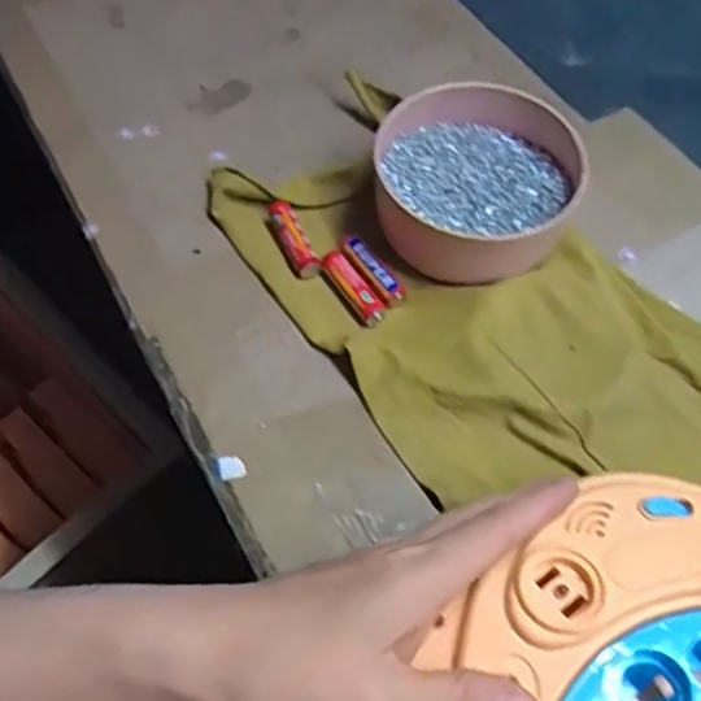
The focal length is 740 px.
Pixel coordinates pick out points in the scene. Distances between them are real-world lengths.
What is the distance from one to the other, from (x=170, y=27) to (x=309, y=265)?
0.783 ft

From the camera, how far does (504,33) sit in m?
0.533

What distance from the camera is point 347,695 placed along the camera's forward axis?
0.235 metres

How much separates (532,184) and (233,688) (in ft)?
0.986

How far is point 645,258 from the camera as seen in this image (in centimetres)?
42.0

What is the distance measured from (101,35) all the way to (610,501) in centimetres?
45.2

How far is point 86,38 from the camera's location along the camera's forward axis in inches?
20.20

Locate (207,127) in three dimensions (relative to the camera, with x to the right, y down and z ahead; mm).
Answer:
(-92, -143, 473)

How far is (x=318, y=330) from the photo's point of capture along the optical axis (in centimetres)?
39.0

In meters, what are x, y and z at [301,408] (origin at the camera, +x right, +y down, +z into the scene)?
(-0.025, 0.029, 0.373)

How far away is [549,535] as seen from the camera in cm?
29.3

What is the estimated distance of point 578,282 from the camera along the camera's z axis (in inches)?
15.77

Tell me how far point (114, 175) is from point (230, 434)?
0.189m

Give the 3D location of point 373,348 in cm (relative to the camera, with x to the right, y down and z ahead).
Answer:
(1.2, -0.1, 37.7)

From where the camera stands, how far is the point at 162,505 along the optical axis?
0.636 metres

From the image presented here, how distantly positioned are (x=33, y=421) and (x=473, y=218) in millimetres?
646

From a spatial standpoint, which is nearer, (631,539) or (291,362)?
(631,539)

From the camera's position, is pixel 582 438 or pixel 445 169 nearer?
pixel 582 438

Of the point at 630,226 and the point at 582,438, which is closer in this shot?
the point at 582,438

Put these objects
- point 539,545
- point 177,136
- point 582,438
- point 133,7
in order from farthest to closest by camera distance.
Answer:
point 133,7, point 177,136, point 582,438, point 539,545

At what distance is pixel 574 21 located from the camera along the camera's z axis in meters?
0.545

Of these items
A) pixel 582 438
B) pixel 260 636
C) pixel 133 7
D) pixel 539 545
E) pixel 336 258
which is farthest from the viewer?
pixel 133 7

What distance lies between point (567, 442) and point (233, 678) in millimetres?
198
